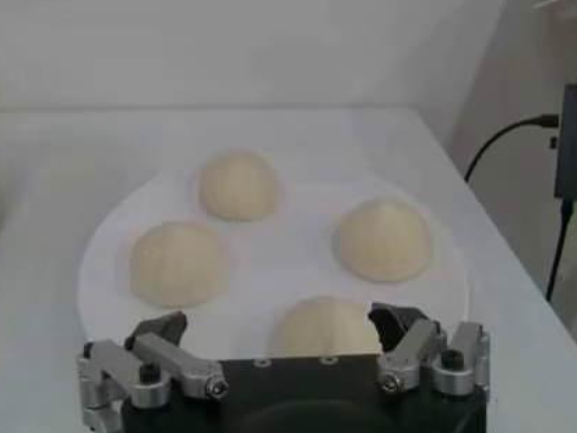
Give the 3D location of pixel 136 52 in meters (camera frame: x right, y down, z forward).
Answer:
(-0.209, -0.224, 0.614)

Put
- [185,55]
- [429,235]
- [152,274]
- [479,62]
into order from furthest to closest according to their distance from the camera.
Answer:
[479,62] → [185,55] → [429,235] → [152,274]

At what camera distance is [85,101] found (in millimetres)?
647

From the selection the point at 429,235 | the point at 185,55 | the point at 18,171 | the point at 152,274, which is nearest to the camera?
the point at 152,274

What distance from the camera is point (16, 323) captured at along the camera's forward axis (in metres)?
0.350

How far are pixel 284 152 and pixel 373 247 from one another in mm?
202

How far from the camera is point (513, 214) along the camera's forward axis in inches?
31.00

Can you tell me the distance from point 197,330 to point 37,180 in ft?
0.995

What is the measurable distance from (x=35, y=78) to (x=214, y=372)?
619 mm

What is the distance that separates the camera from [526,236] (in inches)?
31.49

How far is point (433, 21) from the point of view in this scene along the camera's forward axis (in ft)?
2.164

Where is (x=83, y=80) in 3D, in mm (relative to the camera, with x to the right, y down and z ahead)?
(-289, -191, 627)

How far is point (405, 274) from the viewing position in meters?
0.400

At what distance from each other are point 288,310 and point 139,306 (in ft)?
0.379

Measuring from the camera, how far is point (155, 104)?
66.3cm

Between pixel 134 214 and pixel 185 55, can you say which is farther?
pixel 185 55

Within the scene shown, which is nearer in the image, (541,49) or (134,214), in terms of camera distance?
(134,214)

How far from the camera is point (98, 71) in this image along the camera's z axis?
62.2 cm

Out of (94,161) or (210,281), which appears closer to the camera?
(210,281)

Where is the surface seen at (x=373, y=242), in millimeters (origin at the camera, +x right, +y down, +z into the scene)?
(72, 22, 407)

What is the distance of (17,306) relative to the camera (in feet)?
1.194

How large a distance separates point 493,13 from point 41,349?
0.697m

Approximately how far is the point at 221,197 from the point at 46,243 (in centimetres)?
17.2
